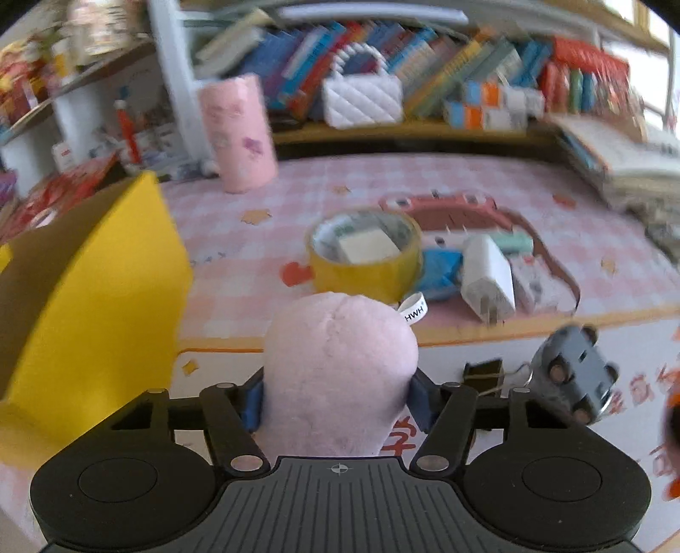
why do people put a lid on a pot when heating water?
The lid keeps heat and steam in, so the water boils sooner.
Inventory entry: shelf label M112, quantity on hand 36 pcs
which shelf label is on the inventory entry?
M112
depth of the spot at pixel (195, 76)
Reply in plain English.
It's about 406 millimetres away.
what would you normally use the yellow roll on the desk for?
It's tape, normally used for sealing boxes or sticking things together.
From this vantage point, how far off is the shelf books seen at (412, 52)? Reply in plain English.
I'd estimate 410 millimetres.
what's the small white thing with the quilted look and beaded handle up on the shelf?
It's a small white quilted handbag.
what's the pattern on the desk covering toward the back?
Pink and white checks
